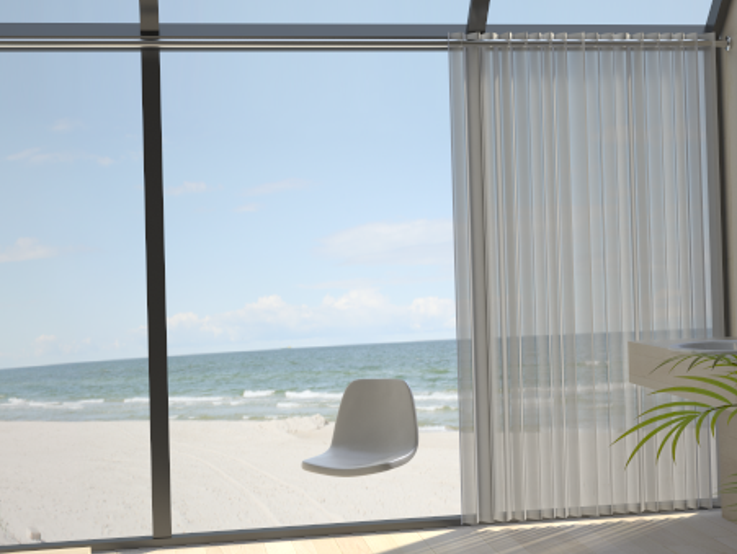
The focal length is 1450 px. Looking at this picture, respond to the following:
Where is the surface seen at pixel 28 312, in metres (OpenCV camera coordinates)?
(-3.63, 0.38, 15.88)

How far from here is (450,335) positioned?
16398 mm

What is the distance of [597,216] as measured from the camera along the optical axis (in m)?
6.16

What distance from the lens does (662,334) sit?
621 centimetres

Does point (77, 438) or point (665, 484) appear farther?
point (77, 438)

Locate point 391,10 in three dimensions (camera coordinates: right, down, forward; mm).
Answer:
(263, -3026, 16345)

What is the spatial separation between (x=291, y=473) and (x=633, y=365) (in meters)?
10.7

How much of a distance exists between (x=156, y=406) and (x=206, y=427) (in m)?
10.4

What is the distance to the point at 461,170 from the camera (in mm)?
6076

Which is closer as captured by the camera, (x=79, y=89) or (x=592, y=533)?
(x=592, y=533)

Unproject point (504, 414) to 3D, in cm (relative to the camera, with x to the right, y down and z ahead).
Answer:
(58, 58, 612)

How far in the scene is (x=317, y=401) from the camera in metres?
16.4

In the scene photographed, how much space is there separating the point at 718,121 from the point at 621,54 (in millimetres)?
561

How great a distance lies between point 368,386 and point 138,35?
5.66ft

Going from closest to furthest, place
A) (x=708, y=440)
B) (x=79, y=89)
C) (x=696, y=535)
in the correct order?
1. (x=696, y=535)
2. (x=708, y=440)
3. (x=79, y=89)

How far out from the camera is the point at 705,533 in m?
5.85

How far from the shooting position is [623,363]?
243 inches

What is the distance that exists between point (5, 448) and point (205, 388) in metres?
2.18

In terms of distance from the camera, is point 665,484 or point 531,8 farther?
point 531,8

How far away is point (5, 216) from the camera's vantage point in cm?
1580

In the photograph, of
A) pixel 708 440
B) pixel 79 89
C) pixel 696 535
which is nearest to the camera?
pixel 696 535

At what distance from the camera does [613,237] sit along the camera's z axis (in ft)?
20.3

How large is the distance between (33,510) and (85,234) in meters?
3.01
